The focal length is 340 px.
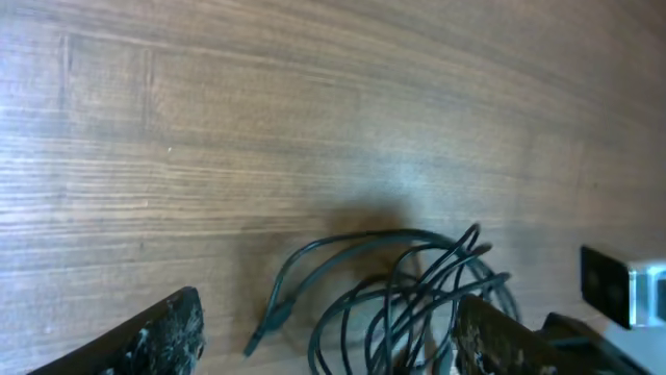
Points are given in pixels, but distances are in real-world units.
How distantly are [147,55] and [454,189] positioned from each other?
24.7 cm

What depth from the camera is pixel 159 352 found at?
7.3cm

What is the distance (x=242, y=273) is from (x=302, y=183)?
70 mm

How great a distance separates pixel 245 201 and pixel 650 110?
556mm

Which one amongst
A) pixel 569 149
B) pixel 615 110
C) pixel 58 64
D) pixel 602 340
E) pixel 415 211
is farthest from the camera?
pixel 615 110

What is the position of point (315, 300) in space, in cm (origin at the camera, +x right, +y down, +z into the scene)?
(-1.3, 8.0, 24.2)

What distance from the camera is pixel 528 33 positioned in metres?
0.324

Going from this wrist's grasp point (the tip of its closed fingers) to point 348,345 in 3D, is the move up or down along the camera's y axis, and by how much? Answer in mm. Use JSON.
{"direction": "down", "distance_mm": 86}

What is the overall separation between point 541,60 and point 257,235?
0.326 metres

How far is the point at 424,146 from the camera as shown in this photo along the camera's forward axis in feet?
0.904

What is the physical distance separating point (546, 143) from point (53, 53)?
0.408m

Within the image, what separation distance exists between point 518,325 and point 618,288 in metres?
0.179

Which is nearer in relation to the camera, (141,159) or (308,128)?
(141,159)

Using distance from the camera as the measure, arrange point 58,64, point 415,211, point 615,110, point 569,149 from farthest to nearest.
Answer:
point 615,110 → point 569,149 → point 415,211 → point 58,64

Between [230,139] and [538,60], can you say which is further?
[538,60]

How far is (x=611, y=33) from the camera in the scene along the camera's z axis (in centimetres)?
39.2

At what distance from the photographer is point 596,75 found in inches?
15.19

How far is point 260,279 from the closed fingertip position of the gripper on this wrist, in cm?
13.7

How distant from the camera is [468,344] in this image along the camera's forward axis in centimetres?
8.6

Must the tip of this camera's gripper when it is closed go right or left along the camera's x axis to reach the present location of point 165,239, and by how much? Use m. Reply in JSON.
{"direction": "left", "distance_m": 0.095}

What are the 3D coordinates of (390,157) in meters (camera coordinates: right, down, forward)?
(0.044, -0.024, 0.261)

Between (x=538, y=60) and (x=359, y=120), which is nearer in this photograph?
(x=359, y=120)

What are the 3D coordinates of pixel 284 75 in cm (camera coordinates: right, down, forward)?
(-3.1, -7.3, 21.7)

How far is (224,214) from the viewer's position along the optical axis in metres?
0.207

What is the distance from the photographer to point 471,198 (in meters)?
0.307

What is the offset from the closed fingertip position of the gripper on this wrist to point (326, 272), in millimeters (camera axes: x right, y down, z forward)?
(-4, 27, 148)

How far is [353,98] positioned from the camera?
0.792ft
